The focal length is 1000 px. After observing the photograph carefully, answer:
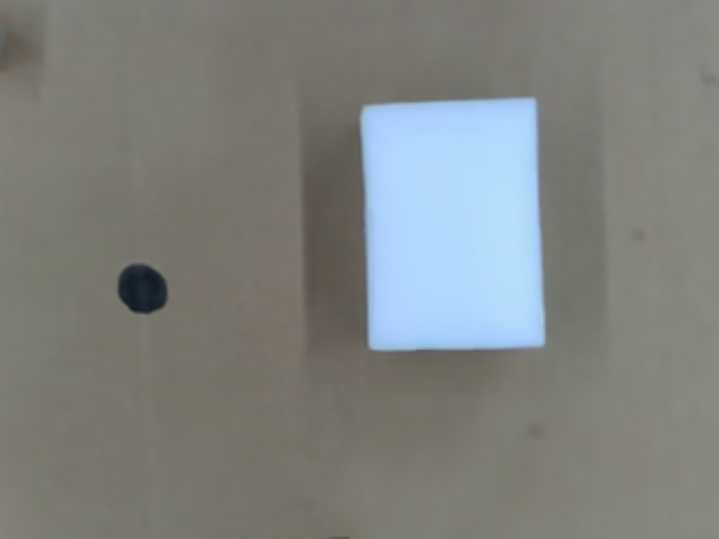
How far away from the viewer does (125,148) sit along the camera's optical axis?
442 millimetres

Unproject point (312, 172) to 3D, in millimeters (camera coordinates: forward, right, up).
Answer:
(443, -21, 43)

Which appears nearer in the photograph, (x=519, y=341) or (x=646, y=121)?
(x=519, y=341)

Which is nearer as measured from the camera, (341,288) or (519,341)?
(519,341)

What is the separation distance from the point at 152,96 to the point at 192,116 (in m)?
0.02

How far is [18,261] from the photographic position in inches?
17.30

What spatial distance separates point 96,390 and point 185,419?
0.137 ft

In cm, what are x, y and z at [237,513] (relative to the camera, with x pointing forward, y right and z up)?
(43.8, -5.4, -10.8)

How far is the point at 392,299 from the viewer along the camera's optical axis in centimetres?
41.0

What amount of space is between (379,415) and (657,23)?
0.677 ft

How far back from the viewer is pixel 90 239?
0.44 meters

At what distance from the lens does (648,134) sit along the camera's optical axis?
44.6cm

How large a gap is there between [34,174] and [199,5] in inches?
4.12

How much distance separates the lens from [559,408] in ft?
1.45

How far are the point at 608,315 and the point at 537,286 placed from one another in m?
0.05

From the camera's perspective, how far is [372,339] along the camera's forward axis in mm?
412

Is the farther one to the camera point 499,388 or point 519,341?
point 499,388

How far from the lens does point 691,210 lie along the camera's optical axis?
0.45 metres

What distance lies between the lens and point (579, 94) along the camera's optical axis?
17.55 inches

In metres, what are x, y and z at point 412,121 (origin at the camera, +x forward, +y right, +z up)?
(0.413, 0.021, 0.060)

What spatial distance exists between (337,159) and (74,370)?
150 millimetres
